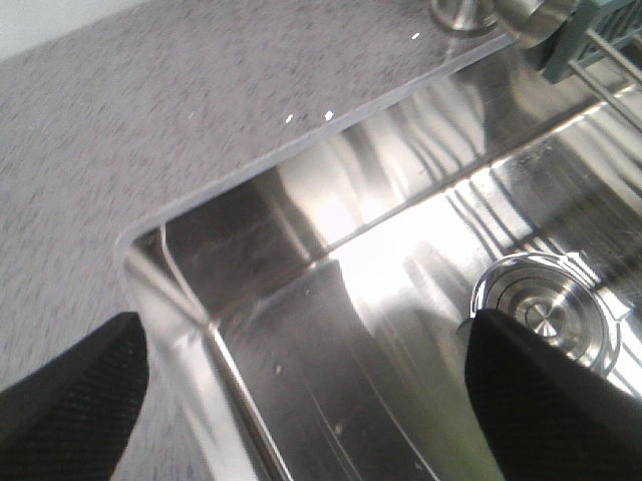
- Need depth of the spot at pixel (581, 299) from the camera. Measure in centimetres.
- 49.5 cm
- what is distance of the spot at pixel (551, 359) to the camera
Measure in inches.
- 3.6 in
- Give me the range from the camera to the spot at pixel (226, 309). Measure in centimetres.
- 47.2 cm
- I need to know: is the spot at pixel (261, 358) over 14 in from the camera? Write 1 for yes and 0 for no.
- 1
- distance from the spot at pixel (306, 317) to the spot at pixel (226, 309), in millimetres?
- 79 mm
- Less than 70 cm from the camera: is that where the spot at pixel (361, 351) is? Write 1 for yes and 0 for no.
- 1
